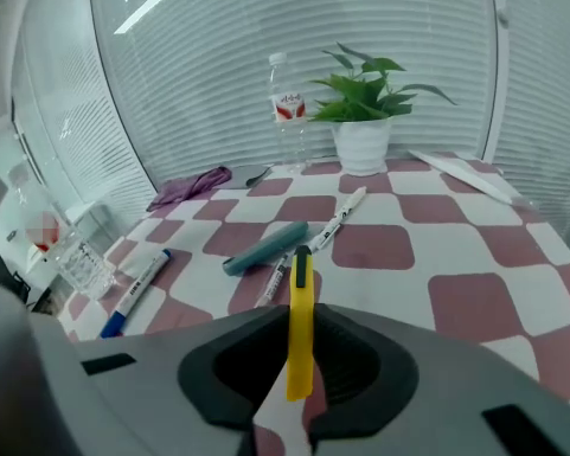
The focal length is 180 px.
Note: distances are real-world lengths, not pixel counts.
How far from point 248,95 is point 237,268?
403 mm

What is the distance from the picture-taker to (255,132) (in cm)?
42.1

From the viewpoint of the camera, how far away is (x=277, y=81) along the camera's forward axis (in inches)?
10.18

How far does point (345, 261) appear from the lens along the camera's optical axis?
17.2 cm

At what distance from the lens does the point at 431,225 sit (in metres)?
0.169

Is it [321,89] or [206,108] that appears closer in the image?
[321,89]

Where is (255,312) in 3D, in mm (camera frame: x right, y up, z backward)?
(-17, -48, -98)

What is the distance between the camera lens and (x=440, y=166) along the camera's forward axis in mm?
245

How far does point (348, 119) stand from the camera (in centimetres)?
22.6

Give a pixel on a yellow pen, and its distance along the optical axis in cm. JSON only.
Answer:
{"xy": [300, 319], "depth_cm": 10.6}

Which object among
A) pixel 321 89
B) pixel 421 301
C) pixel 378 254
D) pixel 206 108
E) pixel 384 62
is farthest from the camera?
pixel 206 108

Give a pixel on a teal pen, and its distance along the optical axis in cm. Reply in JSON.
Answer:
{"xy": [264, 248], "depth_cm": 19.4}

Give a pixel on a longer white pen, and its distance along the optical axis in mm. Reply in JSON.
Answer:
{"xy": [337, 220], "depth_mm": 206}

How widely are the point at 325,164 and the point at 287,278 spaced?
0.923ft

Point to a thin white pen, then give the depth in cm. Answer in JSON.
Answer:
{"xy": [274, 281], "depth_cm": 16.6}

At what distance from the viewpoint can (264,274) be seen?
18.7 cm

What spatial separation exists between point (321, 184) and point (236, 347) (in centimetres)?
27.9

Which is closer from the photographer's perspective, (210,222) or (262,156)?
(210,222)

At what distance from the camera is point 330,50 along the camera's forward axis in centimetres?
26.0

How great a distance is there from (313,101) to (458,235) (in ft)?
1.224

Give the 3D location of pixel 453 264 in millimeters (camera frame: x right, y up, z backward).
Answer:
(159, -38, -127)

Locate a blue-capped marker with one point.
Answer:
(129, 293)
